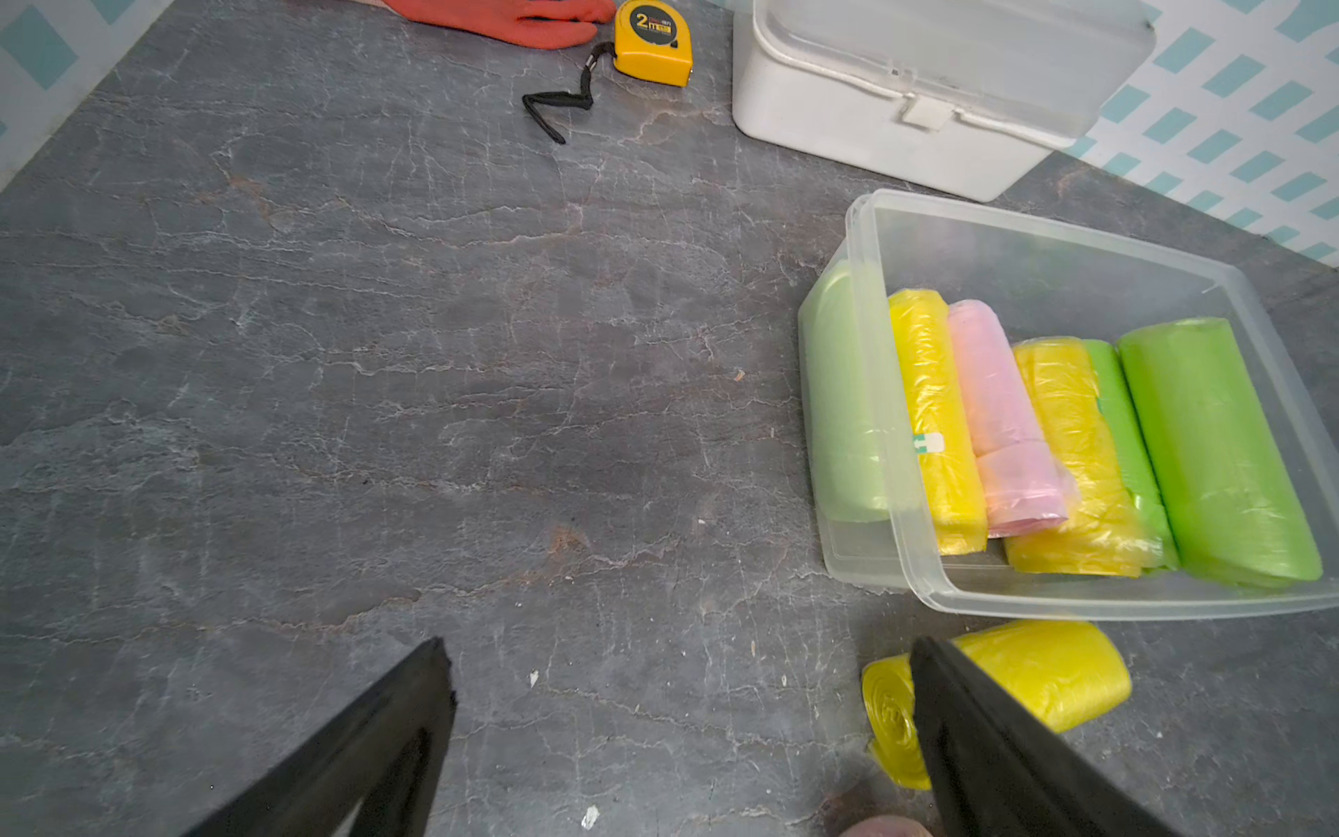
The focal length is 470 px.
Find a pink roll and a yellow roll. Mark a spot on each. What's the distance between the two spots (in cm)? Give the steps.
Pink roll: at (1025, 480), depth: about 25.4 cm
Yellow roll: at (918, 309), depth: about 28.6 cm
Offset across the image: about 10.2 cm
Depth offset = 28.6 - 25.4 = 3.2 cm
Distance = sqrt(offset across the image^2 + depth offset^2) = sqrt(10.2^2 + 3.2^2) = 10.7 cm
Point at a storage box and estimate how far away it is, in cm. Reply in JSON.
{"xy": [1062, 280], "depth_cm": 31.1}
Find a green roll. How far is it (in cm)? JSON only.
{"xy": [1113, 396], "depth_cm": 29.8}
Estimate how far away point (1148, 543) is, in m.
0.25
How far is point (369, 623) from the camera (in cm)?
20.8
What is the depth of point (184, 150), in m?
0.26
